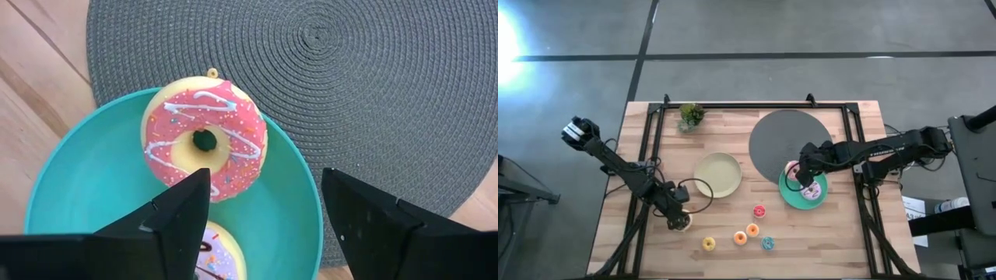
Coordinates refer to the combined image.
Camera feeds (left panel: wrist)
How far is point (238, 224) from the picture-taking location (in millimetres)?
201

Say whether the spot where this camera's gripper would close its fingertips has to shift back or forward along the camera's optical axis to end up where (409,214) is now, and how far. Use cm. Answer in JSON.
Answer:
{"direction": "back", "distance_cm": 4.1}

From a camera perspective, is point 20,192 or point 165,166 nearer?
point 165,166

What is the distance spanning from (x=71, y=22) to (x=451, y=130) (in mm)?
341

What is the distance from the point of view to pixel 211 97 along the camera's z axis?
0.479 ft

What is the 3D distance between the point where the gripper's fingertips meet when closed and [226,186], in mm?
59

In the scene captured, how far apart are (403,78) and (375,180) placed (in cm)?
9.5

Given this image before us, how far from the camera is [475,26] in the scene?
0.239 metres

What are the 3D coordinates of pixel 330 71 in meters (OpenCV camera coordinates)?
(0.071, -0.060, 0.220)

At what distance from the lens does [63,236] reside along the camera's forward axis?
0.035 meters

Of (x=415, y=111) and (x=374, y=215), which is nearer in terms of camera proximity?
(x=374, y=215)

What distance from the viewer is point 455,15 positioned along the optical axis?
0.776 ft

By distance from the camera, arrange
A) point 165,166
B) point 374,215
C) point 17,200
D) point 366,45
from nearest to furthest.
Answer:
point 374,215, point 165,166, point 17,200, point 366,45

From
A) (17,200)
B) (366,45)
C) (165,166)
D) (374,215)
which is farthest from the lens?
(366,45)

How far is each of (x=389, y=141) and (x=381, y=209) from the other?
7.04 inches

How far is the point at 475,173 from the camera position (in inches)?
9.17

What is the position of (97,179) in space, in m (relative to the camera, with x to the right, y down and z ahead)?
(-0.113, 0.030, 0.188)

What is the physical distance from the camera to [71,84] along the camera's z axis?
0.197m

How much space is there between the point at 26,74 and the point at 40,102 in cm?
2.4

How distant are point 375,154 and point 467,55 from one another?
134mm

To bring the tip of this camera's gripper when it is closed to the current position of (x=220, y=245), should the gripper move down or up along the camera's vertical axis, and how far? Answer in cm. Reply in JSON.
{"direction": "down", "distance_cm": 5.1}

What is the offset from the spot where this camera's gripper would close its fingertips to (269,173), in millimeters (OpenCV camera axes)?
(6, 7, 88)

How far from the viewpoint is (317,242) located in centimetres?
18.3

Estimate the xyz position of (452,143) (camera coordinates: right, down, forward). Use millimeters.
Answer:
(189, 4, 232)

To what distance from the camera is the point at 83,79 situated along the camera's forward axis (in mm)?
198

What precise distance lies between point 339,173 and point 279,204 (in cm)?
10.3

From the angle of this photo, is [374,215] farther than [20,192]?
No
